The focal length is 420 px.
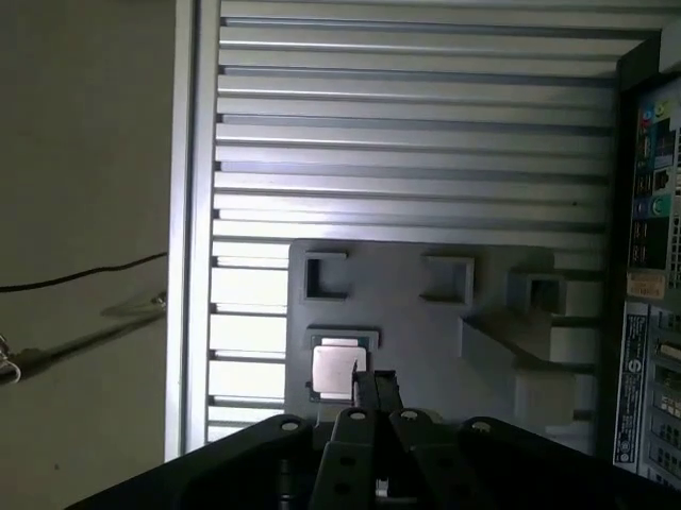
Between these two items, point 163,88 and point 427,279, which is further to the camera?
point 163,88

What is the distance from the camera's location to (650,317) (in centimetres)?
32.5

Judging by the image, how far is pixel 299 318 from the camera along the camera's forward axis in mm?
344

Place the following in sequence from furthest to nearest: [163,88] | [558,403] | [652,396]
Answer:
[163,88] > [652,396] > [558,403]

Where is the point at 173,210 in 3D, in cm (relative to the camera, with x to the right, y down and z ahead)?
(-13.9, -4.1, 34.8)

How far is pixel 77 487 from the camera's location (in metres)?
1.208

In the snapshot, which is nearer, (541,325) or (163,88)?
(541,325)

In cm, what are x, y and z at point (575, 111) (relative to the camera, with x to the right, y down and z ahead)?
(19.1, -12.2, 34.0)

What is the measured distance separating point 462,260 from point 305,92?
0.185 metres

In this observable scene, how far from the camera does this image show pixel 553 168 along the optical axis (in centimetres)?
34.3

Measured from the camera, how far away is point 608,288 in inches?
13.33

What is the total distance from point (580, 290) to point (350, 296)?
0.191 metres

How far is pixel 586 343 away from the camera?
0.348 metres

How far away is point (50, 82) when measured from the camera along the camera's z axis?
114.8 cm

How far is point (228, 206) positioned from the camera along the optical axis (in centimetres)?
34.9

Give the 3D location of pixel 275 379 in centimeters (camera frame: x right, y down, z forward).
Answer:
(-5.6, 10.1, 35.4)

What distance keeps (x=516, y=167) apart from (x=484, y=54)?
95 millimetres

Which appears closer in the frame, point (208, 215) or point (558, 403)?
point (558, 403)

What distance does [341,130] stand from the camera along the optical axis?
13.58 inches

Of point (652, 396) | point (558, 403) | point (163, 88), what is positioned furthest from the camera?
point (163, 88)

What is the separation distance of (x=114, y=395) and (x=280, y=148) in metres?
1.131

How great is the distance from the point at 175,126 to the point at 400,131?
18.6 centimetres

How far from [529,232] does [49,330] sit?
1.300 meters
